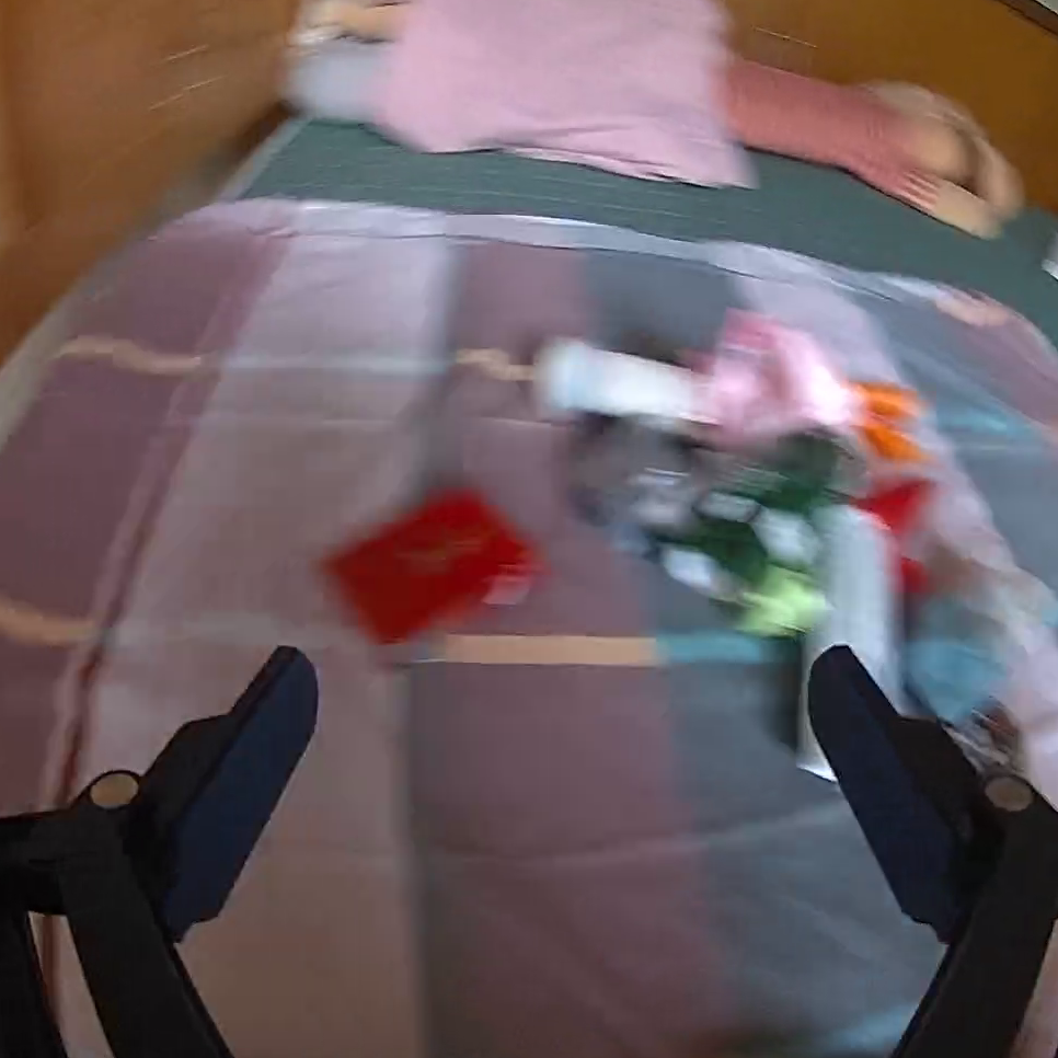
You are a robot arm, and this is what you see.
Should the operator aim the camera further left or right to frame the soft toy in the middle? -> Right.
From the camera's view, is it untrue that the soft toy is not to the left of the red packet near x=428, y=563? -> No.
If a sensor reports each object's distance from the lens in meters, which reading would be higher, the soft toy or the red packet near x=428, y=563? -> The soft toy.
